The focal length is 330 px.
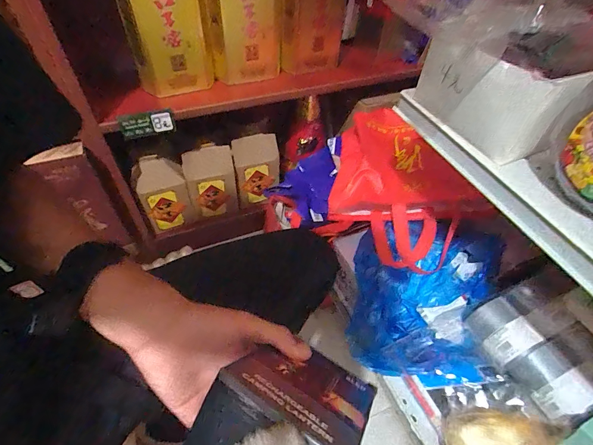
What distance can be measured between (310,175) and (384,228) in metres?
0.265

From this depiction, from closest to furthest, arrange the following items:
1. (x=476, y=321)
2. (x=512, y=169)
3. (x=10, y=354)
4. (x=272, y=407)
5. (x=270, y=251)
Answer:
(x=272, y=407) < (x=10, y=354) < (x=512, y=169) < (x=476, y=321) < (x=270, y=251)

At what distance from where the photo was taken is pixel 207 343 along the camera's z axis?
0.911ft

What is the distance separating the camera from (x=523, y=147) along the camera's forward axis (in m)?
0.356

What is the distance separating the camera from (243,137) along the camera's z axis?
32.83 inches

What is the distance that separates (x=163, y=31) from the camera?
608 millimetres

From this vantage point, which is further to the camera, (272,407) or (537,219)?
(537,219)

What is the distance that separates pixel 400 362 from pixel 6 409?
50.4 cm

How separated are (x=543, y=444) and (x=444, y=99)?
0.456 meters

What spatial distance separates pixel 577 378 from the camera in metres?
0.437

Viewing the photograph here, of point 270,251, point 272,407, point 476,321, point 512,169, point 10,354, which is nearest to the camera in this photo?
point 272,407

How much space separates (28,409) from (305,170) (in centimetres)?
68.4

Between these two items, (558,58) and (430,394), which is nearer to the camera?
(558,58)

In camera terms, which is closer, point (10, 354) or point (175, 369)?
point (175, 369)

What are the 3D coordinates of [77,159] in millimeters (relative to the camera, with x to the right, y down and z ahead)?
(-410, -117, 625)

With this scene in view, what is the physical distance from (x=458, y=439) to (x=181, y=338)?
0.424 metres

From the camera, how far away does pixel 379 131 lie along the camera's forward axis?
0.792 metres

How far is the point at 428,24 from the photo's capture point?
41.8 cm

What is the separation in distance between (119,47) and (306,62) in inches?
14.73

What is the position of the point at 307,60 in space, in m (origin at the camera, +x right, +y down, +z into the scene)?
(0.024, -0.361, 0.744)

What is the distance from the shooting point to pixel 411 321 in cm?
56.1

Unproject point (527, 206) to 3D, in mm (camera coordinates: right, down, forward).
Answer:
(237, -16, 343)

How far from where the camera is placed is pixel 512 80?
1.060 ft
